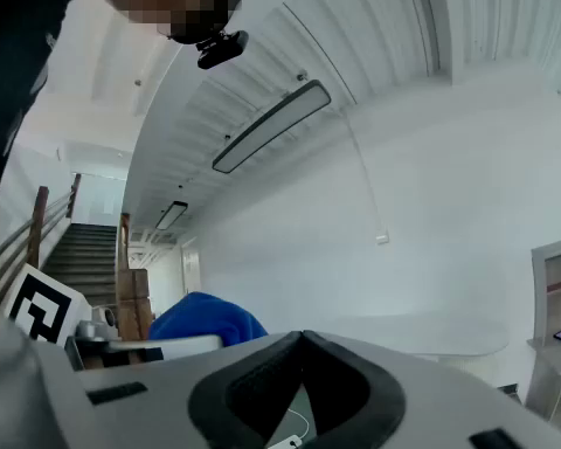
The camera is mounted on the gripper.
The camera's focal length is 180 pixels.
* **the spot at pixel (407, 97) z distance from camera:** 1.1 meters.
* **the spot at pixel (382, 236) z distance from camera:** 1.2 meters.
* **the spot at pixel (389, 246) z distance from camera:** 1.1 meters.
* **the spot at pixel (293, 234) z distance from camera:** 1.7 meters.
